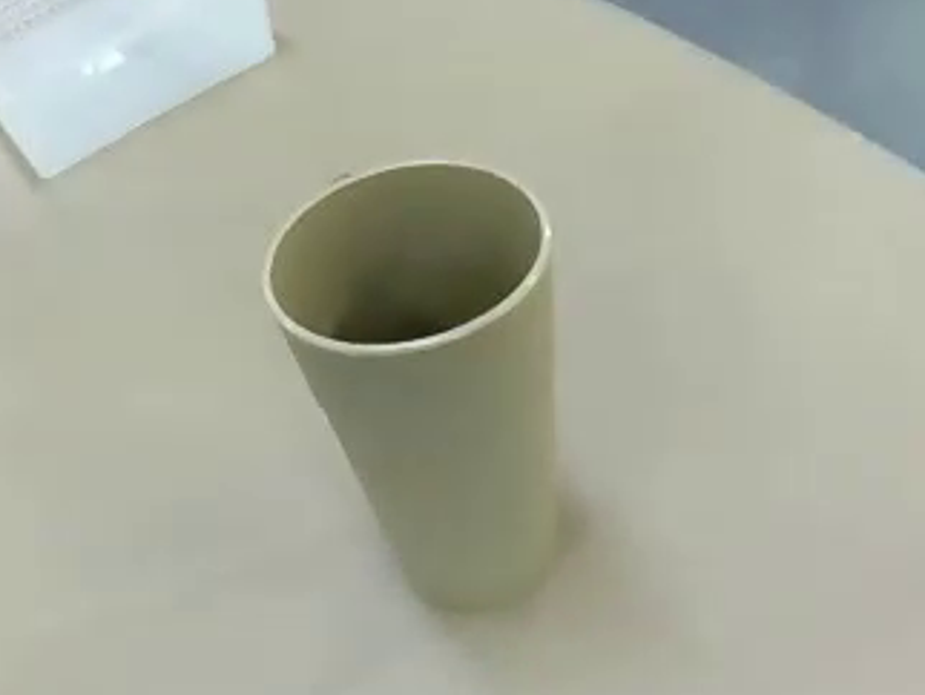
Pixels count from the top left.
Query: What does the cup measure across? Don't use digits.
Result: seventy-six millimetres
